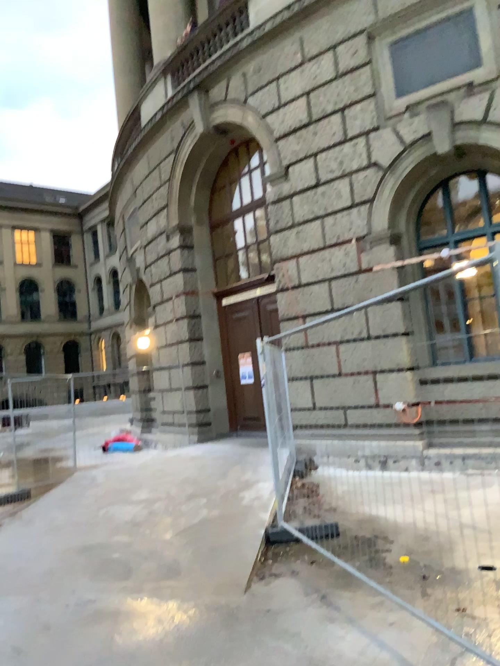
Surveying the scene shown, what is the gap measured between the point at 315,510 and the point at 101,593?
1.76 metres

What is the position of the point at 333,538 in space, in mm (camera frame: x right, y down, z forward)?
(645, 1627, 4227)

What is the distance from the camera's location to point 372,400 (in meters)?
3.47

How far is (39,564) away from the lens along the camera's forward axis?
4680 millimetres

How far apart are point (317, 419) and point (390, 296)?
1.51 meters

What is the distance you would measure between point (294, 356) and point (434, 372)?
2147 millimetres

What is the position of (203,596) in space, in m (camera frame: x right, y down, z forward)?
(-0.33, 1.93, 3.96)

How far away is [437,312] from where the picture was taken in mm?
2787

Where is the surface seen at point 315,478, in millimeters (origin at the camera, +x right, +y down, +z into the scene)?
(547, 1264, 4570)

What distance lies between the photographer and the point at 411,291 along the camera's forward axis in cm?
294

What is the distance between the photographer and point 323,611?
3.56 meters

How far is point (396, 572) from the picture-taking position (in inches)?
129

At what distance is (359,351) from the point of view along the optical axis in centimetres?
363

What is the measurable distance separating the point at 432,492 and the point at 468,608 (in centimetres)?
75

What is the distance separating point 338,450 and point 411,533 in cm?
96

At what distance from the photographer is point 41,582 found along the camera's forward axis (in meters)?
4.32

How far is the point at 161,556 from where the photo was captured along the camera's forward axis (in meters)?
4.77
